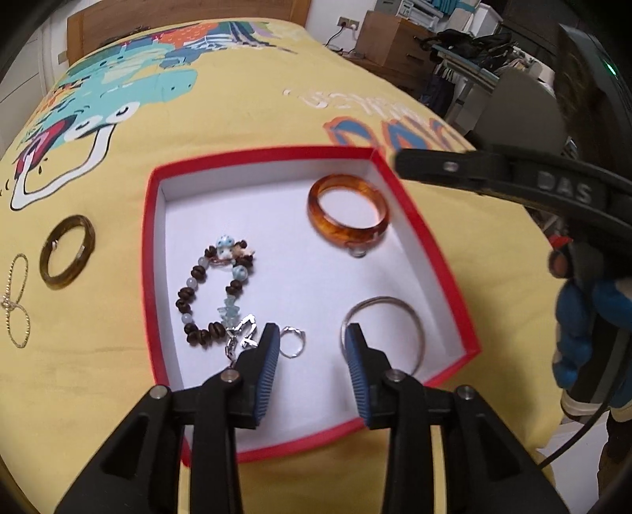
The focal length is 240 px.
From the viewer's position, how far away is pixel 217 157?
0.551 ft

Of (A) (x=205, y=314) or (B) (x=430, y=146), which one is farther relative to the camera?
(B) (x=430, y=146)

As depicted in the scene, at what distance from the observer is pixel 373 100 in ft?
1.32

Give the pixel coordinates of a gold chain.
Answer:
[17,300]

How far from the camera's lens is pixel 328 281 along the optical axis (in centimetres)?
17.8

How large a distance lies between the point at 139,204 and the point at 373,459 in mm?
274

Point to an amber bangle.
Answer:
(348, 213)

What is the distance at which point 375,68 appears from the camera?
1.16 meters

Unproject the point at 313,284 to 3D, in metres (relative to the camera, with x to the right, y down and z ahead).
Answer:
(0.000, 0.013, 0.175)

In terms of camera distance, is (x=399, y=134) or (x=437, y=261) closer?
(x=437, y=261)

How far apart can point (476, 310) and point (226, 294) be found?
223 millimetres

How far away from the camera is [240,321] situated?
15.1 centimetres

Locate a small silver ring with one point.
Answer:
(292, 342)

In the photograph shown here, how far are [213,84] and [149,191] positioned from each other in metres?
0.35

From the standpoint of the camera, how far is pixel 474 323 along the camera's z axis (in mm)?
188

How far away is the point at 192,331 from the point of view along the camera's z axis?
13.8 centimetres

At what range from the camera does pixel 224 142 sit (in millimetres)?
226

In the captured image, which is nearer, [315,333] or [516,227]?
[315,333]

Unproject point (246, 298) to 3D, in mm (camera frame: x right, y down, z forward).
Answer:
(-45, 22, 159)

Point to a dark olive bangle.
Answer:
(66, 253)

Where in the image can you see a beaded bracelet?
(213, 292)

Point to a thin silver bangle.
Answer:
[383,332]
